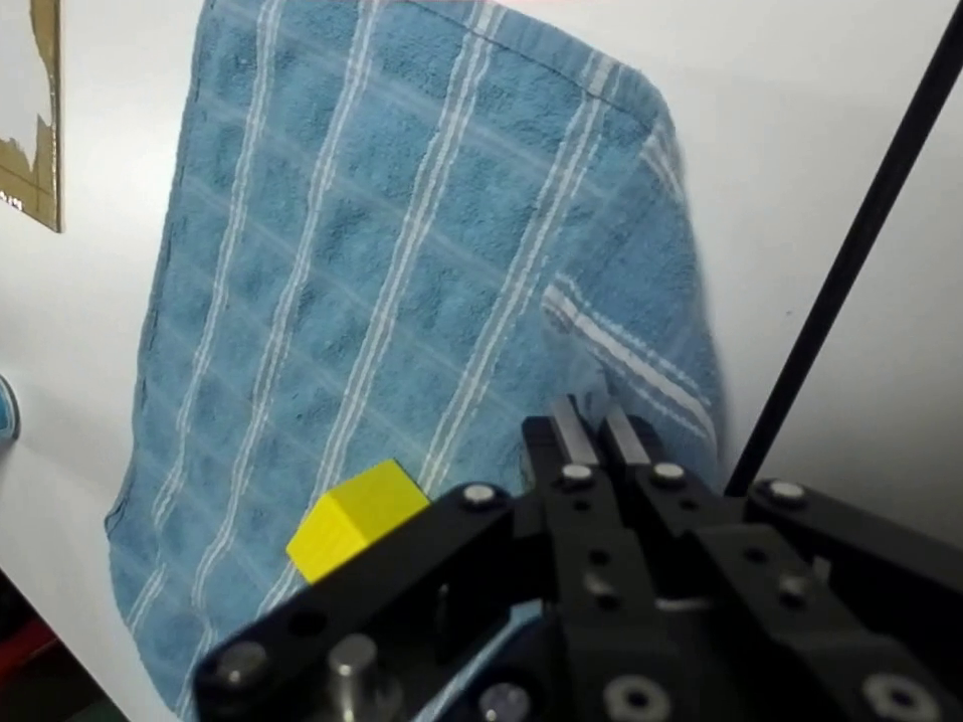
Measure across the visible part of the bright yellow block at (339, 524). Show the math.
Actual size ≈ 6.7 cm
Opposite edges: (290, 557), (408, 478)
Apparent size = √((408 - 290)² + (557 - 478)²) = 142 px
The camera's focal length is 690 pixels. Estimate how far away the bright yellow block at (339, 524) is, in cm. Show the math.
Distance from the camera = focal length · actual size / apparent size = 690 · 6.7 / 142 = 32.6 cm
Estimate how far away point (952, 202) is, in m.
0.196
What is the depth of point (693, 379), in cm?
24.6
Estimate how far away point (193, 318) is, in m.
0.424
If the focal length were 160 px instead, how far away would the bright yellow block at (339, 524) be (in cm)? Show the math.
Distance from the camera = focal length · actual size / apparent size = 160 · 6.7 / 142 = 7.5 cm
